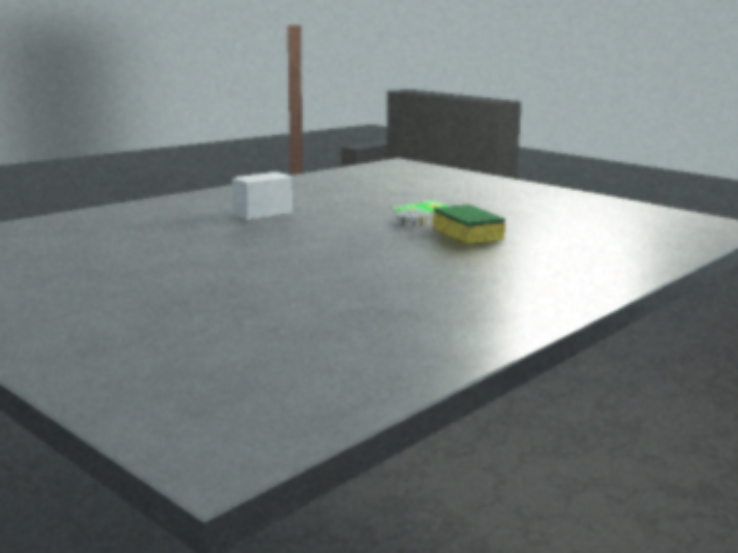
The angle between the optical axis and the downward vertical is 72 degrees.
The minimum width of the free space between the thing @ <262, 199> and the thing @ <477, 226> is 221 mm.
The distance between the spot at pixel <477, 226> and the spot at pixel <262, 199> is 324 mm.
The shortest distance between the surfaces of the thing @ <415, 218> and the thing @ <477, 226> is 18 mm.
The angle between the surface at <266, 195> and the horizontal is 90 degrees.
